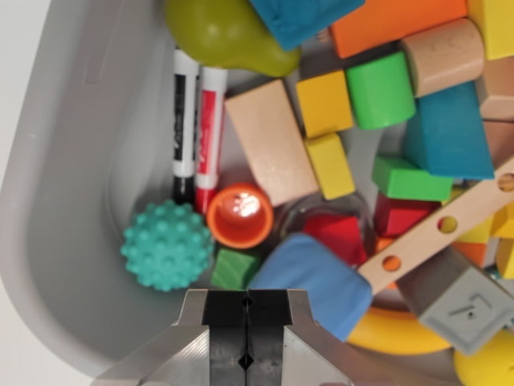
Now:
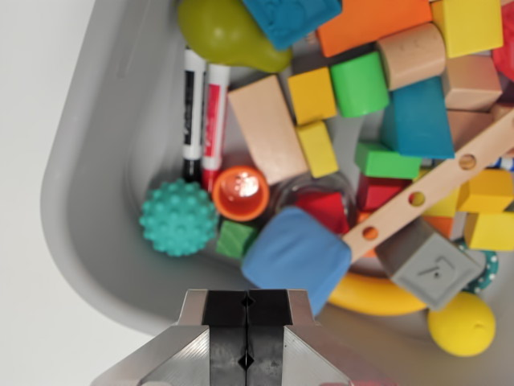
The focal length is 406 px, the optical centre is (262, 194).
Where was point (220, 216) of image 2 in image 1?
[216, 243]
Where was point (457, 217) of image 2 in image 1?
[490, 243]
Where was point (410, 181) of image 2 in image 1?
[440, 204]
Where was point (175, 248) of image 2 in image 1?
[163, 282]
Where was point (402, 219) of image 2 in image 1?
[430, 247]
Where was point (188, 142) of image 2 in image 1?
[179, 158]
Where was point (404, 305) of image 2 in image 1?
[429, 344]
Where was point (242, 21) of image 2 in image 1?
[241, 15]
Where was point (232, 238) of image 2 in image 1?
[230, 269]
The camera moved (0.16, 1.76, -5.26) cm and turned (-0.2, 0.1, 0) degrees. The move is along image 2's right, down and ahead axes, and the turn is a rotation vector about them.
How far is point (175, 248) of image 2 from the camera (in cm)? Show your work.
Match in image 1: (163, 282)
Lens distortion: small
Corrected for the turn = (163, 282) rotated by (0.2, -0.1, 0) degrees = (162, 281)
Disparity in y = 281 - 248 = 33 px
Pixels from centre = 281 - 194 = 87 px
Depth = (focal length * move down - pixels from centre * move ahead) / disparity = (406 * 1.76 - 87 * (-5.26)) / 33 = (714.56 - (-457.62)) / 33 = 1172.18 / 33 = 35.5 cm
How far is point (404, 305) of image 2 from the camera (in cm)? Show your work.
Match in image 1: (429, 344)
Lens distortion: small
Corrected for the turn = (429, 344) rotated by (0.2, -0.1, 0) degrees = (428, 342)
Disparity in y = 342 - 305 = 37 px
Pixels from centre = 342 - 194 = 148 px
Depth = (focal length * move down - pixels from centre * move ahead) / disparity = (406 * 1.76 - 148 * (-5.26)) / 37 = (714.56 - (-778.48)) / 37 = 1493.04 / 37 = 40.4 cm
